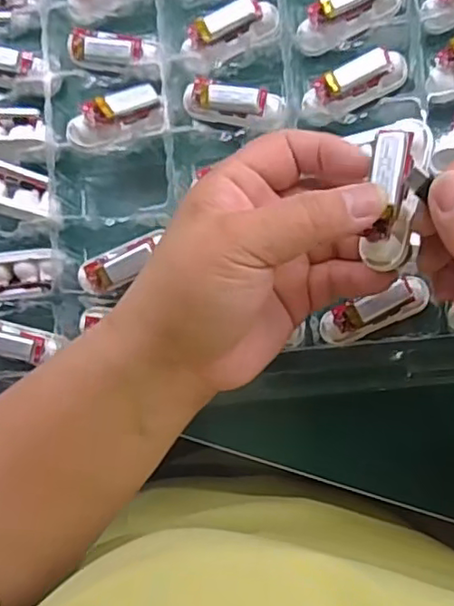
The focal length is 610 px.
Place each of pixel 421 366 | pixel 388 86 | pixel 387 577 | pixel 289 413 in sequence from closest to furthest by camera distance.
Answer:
pixel 387 577, pixel 421 366, pixel 388 86, pixel 289 413

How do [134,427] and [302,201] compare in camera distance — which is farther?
[134,427]

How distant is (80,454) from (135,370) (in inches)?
2.12

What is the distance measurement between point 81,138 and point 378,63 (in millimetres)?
172

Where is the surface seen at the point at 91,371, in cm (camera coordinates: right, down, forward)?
(-5.7, 3.0, 26.3)

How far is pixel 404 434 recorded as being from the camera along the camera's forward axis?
0.405 m

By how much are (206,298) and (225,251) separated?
2.0 cm

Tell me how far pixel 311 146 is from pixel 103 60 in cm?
17.3

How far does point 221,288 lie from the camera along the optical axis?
23.6 centimetres

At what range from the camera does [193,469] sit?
487 mm

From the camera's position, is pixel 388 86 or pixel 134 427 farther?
pixel 388 86

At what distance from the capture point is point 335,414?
1.417 ft

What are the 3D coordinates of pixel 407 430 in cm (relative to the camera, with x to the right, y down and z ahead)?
(12.5, 8.8, 40.5)

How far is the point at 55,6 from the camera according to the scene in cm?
39.4

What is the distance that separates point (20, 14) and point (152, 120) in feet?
0.359

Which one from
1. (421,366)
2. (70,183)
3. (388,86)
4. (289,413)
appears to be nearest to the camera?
(421,366)

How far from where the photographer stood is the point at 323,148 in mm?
272

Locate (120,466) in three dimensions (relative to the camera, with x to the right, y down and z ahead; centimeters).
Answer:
(-5.0, 7.8, 28.6)

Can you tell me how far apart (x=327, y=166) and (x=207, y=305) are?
0.286ft

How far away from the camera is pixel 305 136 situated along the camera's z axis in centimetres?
27.6

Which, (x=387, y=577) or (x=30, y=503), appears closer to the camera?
(x=387, y=577)

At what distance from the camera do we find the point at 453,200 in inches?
9.04

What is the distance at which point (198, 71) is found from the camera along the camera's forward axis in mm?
388
